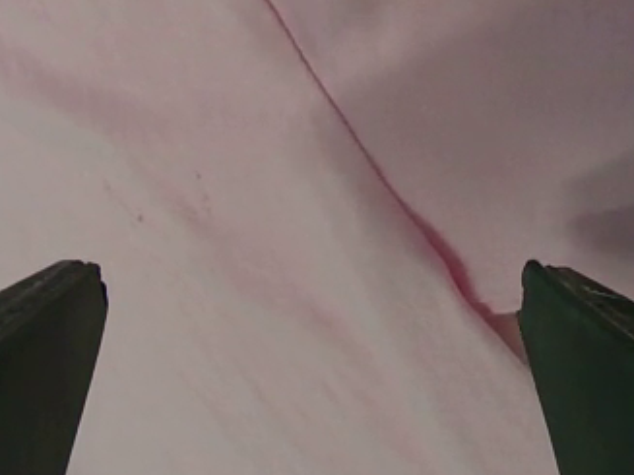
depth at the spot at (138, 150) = 9.2 inches
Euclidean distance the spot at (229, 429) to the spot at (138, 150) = 4.4 inches
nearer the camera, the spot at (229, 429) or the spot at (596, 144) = the spot at (596, 144)
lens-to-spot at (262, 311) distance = 9.4 inches
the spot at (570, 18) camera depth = 5.3 inches
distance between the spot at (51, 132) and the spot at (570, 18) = 7.3 inches
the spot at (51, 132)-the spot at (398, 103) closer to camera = the spot at (398, 103)
